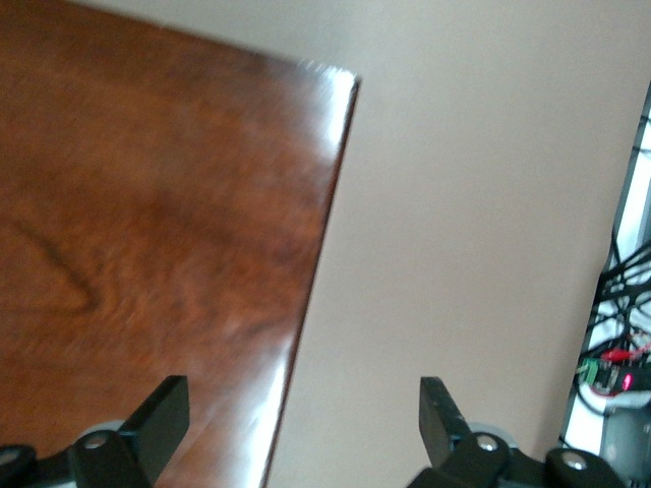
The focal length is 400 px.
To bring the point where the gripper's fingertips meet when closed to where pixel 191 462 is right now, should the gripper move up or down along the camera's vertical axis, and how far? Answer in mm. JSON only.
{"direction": "down", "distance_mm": 61}

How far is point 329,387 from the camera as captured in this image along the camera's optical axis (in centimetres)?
44.6

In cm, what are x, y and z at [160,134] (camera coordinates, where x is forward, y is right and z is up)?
(21.5, -9.2, 6.2)

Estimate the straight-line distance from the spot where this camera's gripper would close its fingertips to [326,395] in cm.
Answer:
30.1

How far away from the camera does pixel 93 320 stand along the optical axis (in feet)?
0.708

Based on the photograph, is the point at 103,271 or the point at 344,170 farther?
the point at 344,170

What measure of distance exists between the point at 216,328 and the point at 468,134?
36.6 centimetres

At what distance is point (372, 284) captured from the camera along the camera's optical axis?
44.6 cm

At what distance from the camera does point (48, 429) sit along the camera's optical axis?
0.216 metres

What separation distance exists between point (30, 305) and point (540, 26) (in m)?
0.557

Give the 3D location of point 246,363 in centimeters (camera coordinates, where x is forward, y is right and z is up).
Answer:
(22.5, -4.7, -6.6)

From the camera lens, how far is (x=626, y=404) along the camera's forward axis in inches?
18.11

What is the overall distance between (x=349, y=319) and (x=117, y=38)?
0.334m

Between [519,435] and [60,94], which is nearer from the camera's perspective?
[60,94]

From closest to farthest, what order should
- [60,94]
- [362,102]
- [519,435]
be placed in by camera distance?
[60,94], [362,102], [519,435]

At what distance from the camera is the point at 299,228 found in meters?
0.224

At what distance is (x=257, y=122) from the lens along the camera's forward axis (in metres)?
0.220

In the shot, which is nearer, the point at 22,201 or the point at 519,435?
the point at 22,201

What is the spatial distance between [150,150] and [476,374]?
42.0 cm

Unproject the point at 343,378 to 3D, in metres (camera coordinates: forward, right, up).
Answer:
(0.447, 0.017, -0.148)

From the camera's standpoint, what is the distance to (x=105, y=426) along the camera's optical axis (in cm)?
21.9

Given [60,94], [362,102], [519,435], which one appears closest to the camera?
[60,94]

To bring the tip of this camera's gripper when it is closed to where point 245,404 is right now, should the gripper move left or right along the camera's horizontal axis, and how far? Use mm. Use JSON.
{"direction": "left", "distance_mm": 37}

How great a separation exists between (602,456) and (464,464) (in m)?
0.511

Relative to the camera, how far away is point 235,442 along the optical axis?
226 millimetres

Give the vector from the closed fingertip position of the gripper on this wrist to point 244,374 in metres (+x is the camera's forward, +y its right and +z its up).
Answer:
(0.061, -0.038, -0.010)

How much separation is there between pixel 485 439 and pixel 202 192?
17.9cm
